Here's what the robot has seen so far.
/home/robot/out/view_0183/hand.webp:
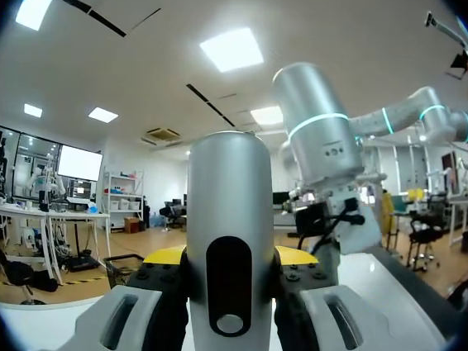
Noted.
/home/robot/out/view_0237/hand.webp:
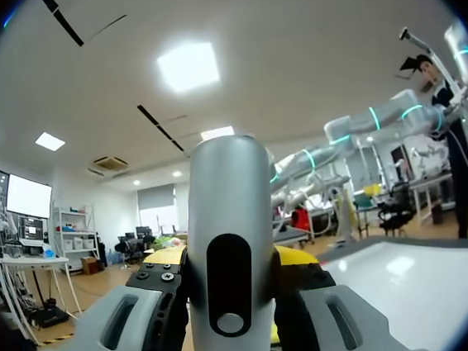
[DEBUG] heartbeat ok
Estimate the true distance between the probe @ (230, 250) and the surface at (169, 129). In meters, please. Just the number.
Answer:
3.06
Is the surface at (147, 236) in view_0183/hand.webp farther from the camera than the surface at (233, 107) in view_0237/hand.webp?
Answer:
Yes.
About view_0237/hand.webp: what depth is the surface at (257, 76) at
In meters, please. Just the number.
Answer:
2.02
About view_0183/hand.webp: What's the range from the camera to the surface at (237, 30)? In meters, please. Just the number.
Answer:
1.32
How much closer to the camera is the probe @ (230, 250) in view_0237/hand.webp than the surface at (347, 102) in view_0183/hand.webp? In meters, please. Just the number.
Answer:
2.42
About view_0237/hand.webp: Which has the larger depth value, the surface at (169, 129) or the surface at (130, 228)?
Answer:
surface at (130, 228)
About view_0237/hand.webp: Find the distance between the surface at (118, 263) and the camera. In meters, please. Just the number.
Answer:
3.78
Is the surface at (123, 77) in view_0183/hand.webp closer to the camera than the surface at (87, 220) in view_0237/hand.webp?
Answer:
Yes.
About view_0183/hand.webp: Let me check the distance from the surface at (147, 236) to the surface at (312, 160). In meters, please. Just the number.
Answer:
4.35
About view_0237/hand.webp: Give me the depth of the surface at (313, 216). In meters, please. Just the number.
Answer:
4.16
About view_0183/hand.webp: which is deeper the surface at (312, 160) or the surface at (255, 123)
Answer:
surface at (255, 123)
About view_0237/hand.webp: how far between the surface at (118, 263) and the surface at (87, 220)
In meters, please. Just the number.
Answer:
1.51
